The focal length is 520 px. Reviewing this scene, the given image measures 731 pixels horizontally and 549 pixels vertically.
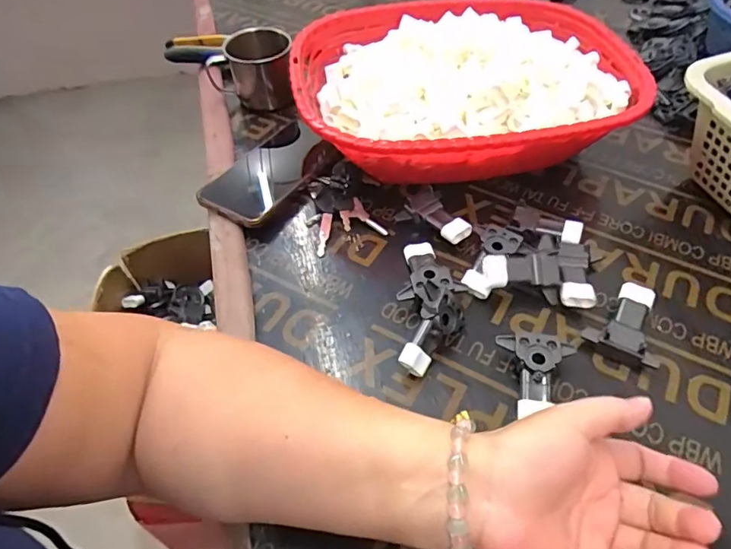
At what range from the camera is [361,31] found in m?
0.589

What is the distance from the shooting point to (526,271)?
1.403ft

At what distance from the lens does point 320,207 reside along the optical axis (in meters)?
0.503

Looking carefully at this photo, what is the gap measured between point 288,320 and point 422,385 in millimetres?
123

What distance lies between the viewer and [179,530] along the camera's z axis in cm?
67.1

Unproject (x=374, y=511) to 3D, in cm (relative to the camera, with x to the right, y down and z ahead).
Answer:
(0.5, 12.6, 28.0)

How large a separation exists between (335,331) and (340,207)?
0.130 m

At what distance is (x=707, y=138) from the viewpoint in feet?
1.548

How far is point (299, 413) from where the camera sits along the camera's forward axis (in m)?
0.308

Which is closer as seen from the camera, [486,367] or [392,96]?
[486,367]

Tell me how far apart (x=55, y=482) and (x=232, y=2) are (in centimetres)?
73.2

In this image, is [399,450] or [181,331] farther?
[181,331]

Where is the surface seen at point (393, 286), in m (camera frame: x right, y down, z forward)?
(0.024, 0.010, 0.449)

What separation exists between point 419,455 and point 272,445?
8.3cm

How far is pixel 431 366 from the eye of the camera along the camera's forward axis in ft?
1.312

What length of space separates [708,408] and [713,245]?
17.5 centimetres

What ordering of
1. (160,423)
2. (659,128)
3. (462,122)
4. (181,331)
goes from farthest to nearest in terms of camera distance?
(659,128), (462,122), (181,331), (160,423)

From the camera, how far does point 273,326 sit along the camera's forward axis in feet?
1.415

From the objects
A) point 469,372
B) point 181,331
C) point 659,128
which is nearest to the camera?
point 181,331

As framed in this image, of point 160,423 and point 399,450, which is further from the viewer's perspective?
point 160,423

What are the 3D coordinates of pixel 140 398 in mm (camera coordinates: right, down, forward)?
(-140, 77, 332)

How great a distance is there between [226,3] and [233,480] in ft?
2.471

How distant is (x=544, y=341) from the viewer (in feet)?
1.262
